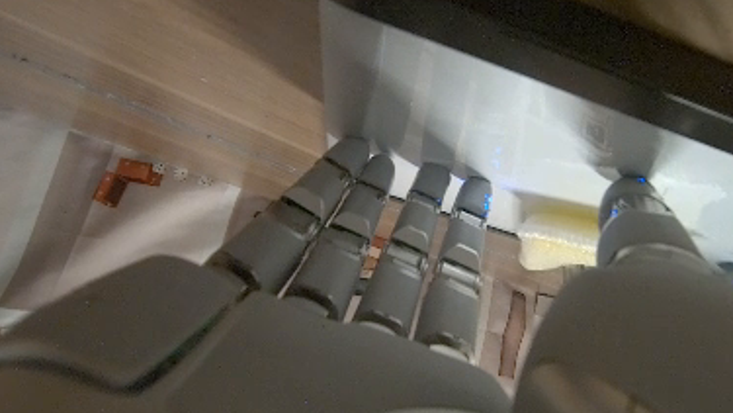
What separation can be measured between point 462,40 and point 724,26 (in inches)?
2.55

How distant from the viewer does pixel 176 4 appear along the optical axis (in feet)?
0.63

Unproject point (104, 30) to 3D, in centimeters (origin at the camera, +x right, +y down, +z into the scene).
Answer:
(-13.9, -8.7, 25.0)

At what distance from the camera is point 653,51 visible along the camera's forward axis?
105 mm

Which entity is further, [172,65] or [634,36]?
[172,65]

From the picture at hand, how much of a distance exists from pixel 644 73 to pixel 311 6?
0.11 meters

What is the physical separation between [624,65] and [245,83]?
0.21m

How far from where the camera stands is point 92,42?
27.6cm

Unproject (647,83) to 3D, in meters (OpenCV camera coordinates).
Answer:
(0.071, -0.029, 0.103)

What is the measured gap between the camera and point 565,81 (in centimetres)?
10.7

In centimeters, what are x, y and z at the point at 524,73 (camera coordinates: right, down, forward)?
(4.1, -3.2, 10.9)

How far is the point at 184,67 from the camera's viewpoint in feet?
0.88

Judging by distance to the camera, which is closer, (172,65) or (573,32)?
(573,32)

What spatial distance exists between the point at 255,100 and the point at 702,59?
0.780ft

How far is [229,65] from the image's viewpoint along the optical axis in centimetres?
24.0

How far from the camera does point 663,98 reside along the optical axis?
0.10m

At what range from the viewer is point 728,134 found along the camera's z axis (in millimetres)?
107

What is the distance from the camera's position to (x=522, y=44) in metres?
0.10

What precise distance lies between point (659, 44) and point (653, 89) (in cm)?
1.3

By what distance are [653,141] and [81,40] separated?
0.31 m
